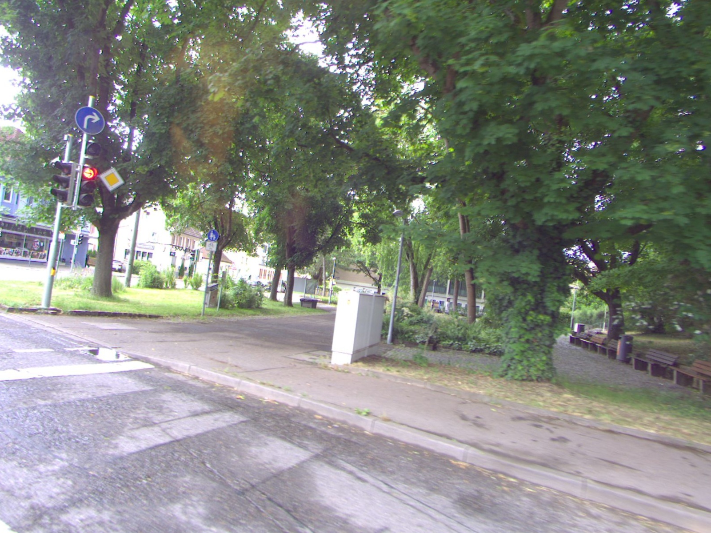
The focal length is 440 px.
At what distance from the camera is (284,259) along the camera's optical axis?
27238mm

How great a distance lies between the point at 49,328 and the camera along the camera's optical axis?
8286 millimetres

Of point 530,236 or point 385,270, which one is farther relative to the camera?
point 385,270

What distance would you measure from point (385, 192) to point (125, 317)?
7.72 m

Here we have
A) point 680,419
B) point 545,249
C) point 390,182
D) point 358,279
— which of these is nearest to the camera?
point 680,419

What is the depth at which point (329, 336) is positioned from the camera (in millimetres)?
14054

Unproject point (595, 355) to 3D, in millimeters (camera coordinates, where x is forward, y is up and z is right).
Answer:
(19753, -3827, 10713)

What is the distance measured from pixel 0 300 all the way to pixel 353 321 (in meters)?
8.58

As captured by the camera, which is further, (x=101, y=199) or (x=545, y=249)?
(x=101, y=199)

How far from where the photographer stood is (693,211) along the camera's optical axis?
222 inches

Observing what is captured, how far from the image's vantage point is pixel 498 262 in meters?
7.82

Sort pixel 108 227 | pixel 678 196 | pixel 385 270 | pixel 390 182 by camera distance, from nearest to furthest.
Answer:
pixel 678 196
pixel 390 182
pixel 108 227
pixel 385 270

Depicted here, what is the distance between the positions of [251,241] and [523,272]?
31.0m

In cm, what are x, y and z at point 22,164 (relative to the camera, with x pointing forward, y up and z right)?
(1311, 296, -1005)

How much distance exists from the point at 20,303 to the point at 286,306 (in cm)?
1679

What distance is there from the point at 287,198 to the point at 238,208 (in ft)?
49.0

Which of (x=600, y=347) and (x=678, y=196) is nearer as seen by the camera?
(x=678, y=196)

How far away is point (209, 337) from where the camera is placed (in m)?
10.0

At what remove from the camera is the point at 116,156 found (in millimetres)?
13947

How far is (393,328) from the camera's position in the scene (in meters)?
14.3

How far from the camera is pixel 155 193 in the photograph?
14.4 m

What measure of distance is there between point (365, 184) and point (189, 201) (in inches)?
763

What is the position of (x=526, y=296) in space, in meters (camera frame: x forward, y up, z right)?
(8.29, -0.54, 3.21)
